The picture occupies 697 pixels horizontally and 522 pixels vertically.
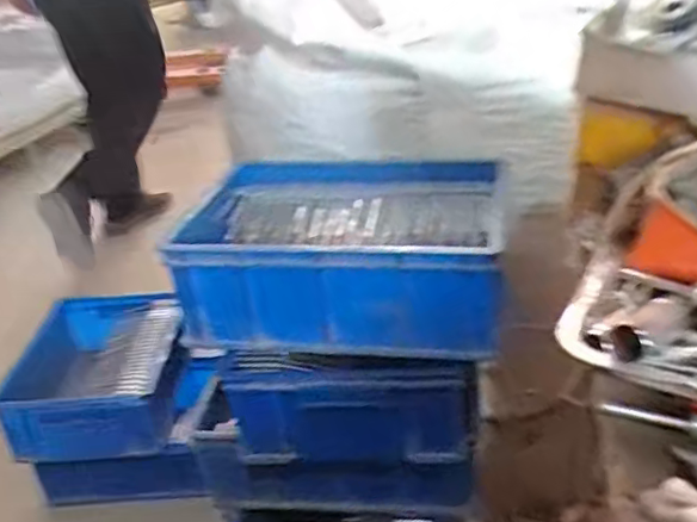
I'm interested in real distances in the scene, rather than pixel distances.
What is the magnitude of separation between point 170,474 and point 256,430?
40.8cm

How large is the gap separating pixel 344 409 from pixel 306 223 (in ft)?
0.979

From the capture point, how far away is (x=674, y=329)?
495 mm

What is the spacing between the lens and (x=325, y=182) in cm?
101.7

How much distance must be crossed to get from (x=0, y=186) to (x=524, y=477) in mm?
1858

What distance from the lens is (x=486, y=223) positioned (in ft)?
2.902

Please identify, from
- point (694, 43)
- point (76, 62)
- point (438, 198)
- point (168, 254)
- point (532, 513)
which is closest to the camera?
point (694, 43)

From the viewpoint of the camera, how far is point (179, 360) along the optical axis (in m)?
1.258

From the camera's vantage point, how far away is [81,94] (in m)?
2.367

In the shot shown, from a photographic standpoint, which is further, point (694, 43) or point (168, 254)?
point (168, 254)

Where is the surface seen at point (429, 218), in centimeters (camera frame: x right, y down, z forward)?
(10.7, -5.6, 94.4)

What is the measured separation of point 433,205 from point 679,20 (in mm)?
414

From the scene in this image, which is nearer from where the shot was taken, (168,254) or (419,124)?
(168,254)

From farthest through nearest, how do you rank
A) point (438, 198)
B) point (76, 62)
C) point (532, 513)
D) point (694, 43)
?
point (76, 62) → point (532, 513) → point (438, 198) → point (694, 43)

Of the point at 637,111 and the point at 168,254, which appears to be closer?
the point at 637,111

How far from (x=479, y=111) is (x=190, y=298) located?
1.701 feet

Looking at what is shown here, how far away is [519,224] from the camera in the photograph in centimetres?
108.3

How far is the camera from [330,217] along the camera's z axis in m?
1.008

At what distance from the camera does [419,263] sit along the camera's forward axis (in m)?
0.759

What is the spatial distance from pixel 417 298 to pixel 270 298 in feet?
0.576

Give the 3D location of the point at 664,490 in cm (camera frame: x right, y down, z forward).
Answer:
(18.0, 13.1, 40.5)

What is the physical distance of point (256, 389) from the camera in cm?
85.0

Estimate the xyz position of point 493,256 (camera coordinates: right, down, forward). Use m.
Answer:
(0.150, -0.004, 0.733)
